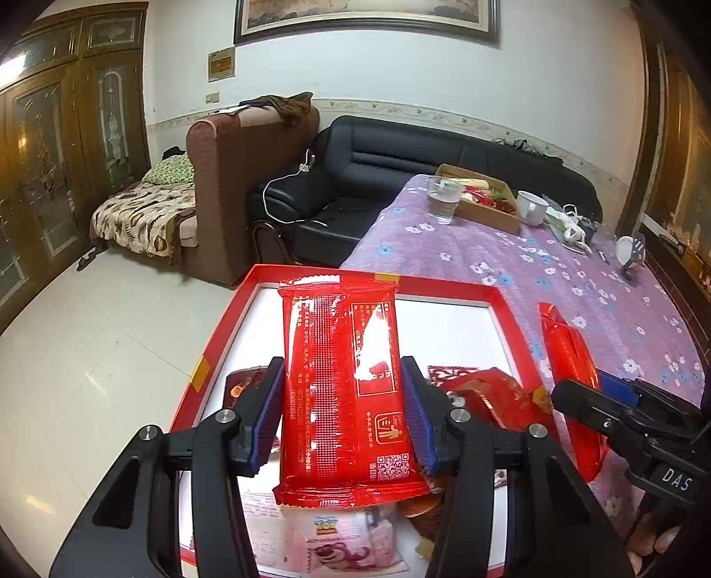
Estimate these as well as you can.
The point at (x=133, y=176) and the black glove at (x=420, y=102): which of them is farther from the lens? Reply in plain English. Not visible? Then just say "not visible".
not visible
Give the pixel coordinates of the red-rimmed white tray. Not visible? Then just say "not visible".
(x=445, y=290)
